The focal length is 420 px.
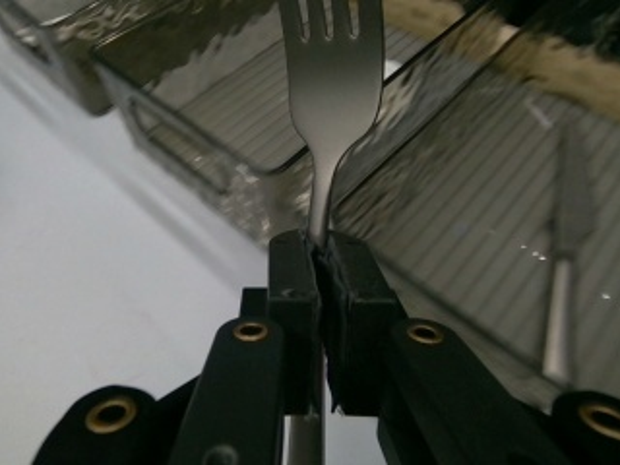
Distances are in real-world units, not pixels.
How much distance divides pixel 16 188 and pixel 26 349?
12.3cm

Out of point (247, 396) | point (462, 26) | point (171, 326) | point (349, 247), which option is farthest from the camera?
point (462, 26)

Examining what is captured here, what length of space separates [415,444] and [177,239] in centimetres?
21.7

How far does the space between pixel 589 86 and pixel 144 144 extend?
31.5cm

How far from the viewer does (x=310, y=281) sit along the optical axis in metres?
0.079

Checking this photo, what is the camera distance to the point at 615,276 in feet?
0.814

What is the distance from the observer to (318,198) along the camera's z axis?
0.325 ft

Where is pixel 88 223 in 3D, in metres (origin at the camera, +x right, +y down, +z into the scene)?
(-0.144, -0.006, 0.260)

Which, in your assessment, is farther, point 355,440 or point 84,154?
point 84,154

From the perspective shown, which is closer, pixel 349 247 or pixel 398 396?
pixel 398 396

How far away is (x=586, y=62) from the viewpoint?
31.1 cm

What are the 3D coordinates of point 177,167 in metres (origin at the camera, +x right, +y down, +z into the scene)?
(-0.084, -0.041, 0.259)

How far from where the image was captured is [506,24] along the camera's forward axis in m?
0.301

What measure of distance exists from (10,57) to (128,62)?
0.187 meters

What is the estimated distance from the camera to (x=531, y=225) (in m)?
0.264

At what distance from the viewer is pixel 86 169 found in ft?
0.933

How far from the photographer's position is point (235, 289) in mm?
236

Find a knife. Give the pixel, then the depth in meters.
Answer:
(560,262), 0.250 meters
